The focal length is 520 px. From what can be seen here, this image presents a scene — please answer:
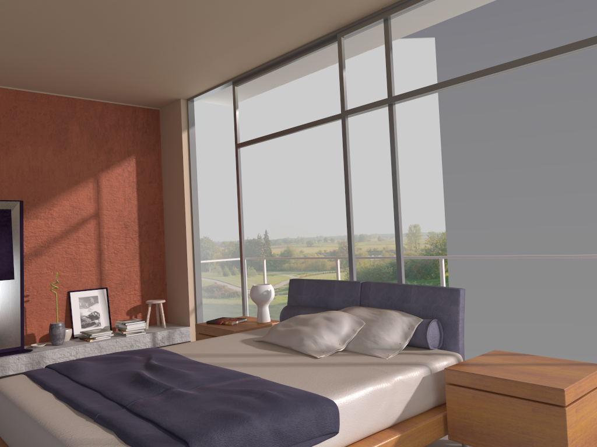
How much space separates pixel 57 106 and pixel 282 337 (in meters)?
4.36

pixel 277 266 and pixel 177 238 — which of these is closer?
pixel 177 238

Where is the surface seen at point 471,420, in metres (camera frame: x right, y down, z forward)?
(0.90, 1.03, 2.70)

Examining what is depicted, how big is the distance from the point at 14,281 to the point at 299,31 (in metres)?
3.81

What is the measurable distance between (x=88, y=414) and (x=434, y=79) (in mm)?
24058

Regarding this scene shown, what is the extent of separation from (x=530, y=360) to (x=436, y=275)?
2144 cm

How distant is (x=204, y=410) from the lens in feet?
7.13

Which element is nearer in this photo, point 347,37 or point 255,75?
point 347,37

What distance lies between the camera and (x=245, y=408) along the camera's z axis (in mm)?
2179

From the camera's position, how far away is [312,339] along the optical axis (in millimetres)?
3346

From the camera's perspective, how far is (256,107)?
2362 cm

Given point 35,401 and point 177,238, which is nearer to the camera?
point 35,401

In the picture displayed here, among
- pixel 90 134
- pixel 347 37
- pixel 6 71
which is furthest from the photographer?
pixel 90 134

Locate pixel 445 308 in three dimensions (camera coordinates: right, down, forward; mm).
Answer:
(953, 553, 3348)

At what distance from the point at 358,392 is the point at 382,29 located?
11.1 ft

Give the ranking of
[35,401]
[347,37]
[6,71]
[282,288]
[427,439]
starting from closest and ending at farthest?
[35,401] → [427,439] → [347,37] → [6,71] → [282,288]

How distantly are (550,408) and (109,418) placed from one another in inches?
77.6

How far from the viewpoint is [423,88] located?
156 inches

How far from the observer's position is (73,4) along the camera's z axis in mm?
3914

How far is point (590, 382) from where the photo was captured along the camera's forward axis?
2.55m

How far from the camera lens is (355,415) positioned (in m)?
2.47

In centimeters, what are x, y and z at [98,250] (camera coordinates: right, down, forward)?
(-245, 33, 635)

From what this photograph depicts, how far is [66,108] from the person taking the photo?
6186 millimetres
